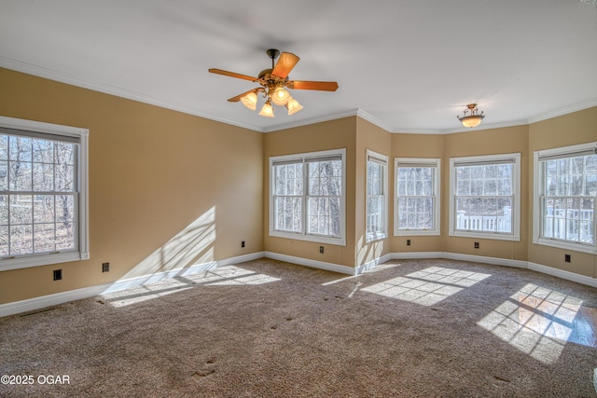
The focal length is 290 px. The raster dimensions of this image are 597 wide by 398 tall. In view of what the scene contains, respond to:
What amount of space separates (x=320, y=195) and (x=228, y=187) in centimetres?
172

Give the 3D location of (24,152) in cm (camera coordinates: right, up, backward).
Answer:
(-310, 53, -327)

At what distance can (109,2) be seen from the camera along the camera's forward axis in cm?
215

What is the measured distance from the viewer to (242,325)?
294cm

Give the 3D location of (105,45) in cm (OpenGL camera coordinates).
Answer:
(-184, 147, -276)

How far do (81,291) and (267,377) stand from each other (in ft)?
9.55

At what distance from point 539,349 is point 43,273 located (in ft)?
16.9

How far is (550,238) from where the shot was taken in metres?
4.90

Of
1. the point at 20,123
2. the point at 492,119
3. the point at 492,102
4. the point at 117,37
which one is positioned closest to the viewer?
the point at 117,37

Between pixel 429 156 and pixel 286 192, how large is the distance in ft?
10.0

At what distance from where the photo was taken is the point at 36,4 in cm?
218

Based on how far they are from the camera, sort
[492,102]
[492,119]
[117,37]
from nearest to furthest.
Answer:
[117,37] → [492,102] → [492,119]

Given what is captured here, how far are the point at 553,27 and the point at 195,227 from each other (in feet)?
16.2

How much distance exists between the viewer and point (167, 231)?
4465mm

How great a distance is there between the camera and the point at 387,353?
2.44m

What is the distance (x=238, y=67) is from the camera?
3.17 m

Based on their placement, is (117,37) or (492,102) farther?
(492,102)

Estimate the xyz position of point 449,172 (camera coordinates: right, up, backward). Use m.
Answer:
(3.10, 0.54, -5.95)

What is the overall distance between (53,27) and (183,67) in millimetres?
1099

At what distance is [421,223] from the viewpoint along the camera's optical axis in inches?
239

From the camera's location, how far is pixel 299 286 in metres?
4.18

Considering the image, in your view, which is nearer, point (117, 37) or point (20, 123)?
point (117, 37)

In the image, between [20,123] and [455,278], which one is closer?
[20,123]
